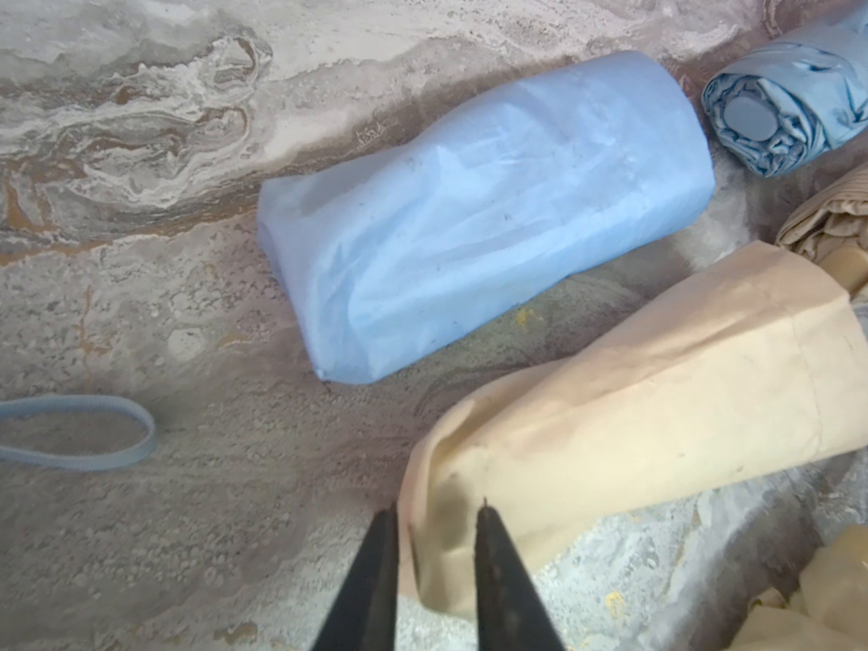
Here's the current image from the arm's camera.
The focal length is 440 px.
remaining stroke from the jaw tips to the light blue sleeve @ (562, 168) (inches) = 3.2
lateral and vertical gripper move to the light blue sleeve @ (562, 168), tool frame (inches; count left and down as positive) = -1.6, -2.1
